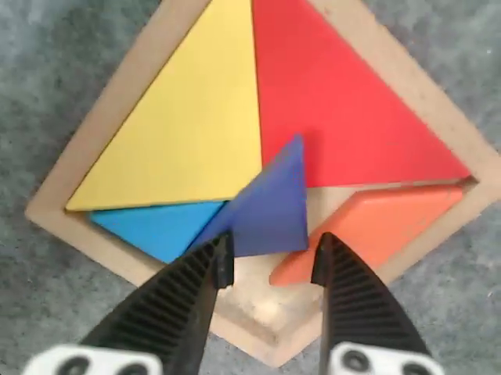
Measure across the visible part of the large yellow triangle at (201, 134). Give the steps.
Real size: about 4.7 cm
Opposite edges: (144, 94), (256, 174)
Size in the image = sqrt((256 - 144)^2 + (174 - 94)^2) = 138 px
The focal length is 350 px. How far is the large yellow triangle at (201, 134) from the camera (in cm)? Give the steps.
Distance from the camera = focal length * real size / size in the image = 350 * 4.7 / 138 = 11.9 cm
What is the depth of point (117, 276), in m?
0.156
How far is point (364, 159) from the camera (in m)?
0.126
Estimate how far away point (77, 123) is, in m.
0.129
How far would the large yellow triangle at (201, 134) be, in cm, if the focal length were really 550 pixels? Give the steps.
Distance from the camera = focal length * real size / size in the image = 550 * 4.7 / 138 = 18.7 cm
